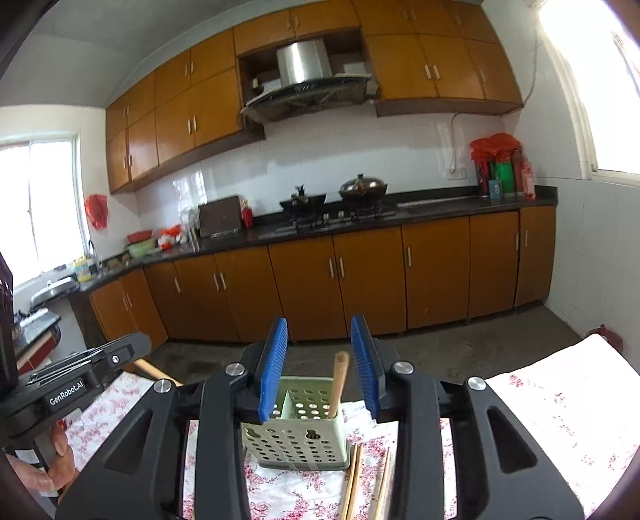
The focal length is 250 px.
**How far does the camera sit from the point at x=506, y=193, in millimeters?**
Around 1389 millimeters.

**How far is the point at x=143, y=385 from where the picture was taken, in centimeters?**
Around 44.1 centimeters.

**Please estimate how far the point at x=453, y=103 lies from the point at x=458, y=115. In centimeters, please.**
Around 31.8 centimeters.

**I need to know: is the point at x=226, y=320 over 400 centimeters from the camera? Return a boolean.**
False

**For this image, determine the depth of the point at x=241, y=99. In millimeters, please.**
Around 1377 millimeters.

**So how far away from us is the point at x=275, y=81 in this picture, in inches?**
Around 64.2 inches.

